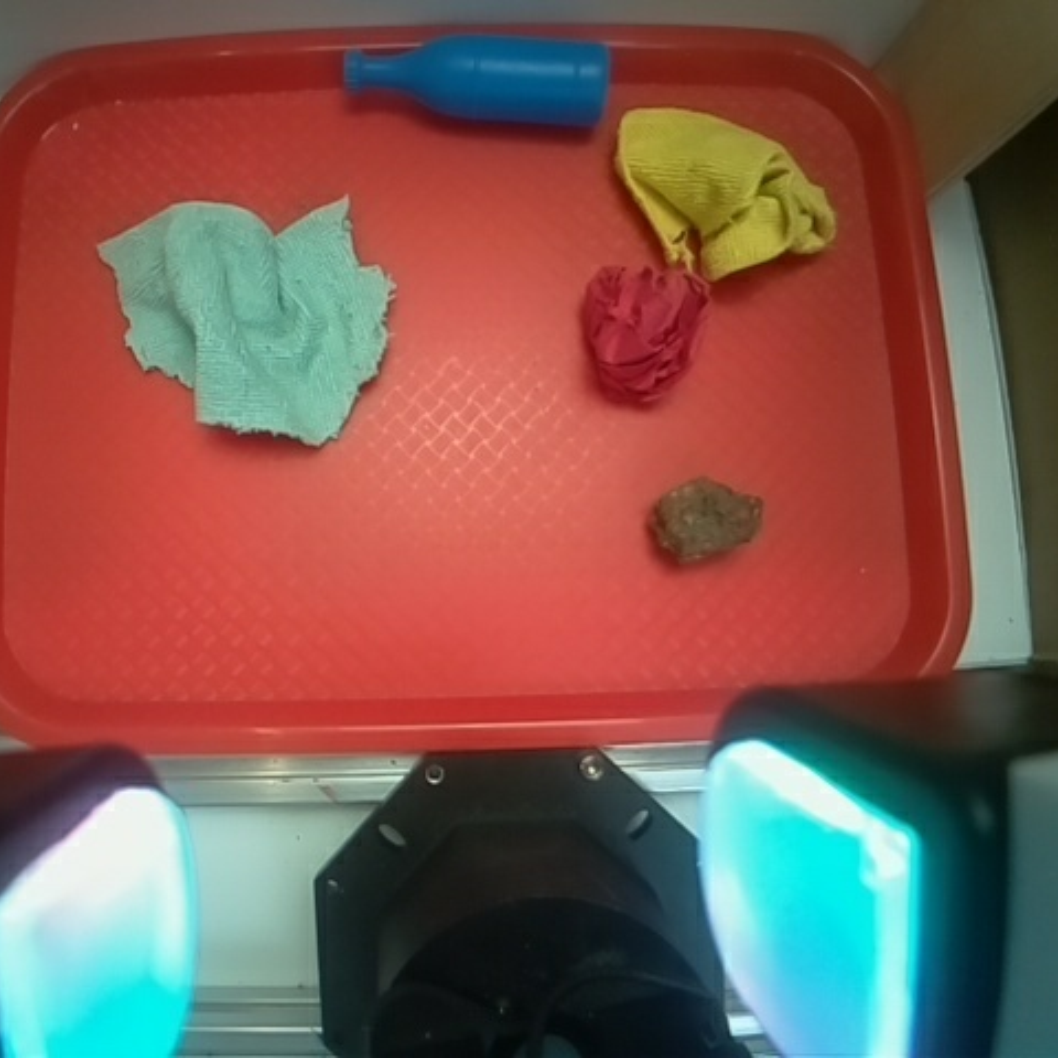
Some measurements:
1. Perspective aside, which is larger in reality, the red fabric wad or the pale blue-green cloth @ (254, 309)?
pale blue-green cloth
2. With the wrist camera held in place, toward which side should the yellow cloth @ (719, 190) be moved to centre it horizontally in the image?
left
3. Please say whether the pale blue-green cloth @ (254, 309) appears left or right of the red fabric wad in the photo.
left
4. Given the red fabric wad, is the red tray @ (441, 596) left or right of it in the image?
left
